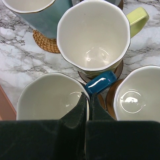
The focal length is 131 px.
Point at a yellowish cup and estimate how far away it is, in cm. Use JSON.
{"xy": [93, 37], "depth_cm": 18.4}
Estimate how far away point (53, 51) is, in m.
0.262
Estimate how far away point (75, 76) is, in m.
0.260
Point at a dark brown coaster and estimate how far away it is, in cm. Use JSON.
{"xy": [119, 71], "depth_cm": 24.9}
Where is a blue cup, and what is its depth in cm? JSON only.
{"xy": [50, 98], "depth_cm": 16.9}
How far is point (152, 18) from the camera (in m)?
0.264
